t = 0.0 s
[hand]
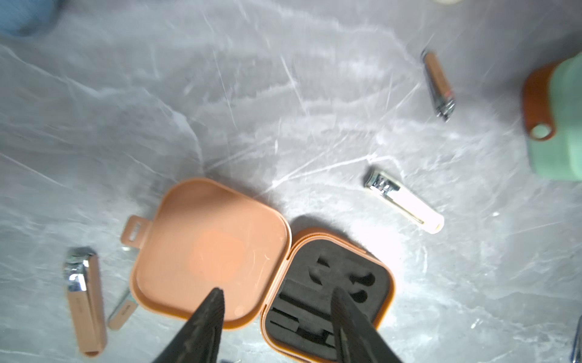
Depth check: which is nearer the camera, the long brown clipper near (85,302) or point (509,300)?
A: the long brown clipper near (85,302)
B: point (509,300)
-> A
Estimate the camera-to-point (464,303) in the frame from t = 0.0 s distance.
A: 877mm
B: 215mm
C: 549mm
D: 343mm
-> B
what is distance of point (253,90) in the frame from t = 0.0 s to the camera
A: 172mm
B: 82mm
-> A
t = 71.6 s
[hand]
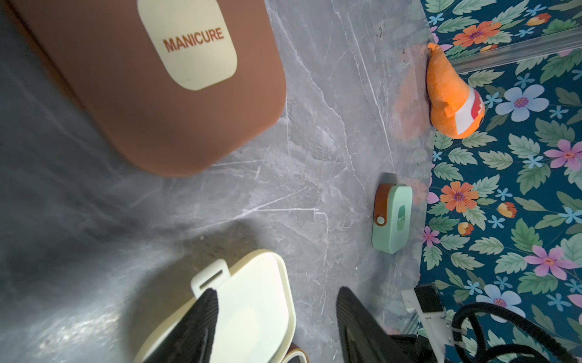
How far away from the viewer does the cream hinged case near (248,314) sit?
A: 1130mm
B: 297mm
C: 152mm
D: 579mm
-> C
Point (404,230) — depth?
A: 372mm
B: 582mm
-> A
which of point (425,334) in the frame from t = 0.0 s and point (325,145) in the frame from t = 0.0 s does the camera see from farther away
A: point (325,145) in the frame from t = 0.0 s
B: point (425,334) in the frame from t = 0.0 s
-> B
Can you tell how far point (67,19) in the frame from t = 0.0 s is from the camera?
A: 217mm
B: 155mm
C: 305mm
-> B
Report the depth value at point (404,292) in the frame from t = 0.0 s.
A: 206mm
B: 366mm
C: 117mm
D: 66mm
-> A
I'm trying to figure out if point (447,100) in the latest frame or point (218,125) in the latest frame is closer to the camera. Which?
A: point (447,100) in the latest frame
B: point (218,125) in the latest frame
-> B
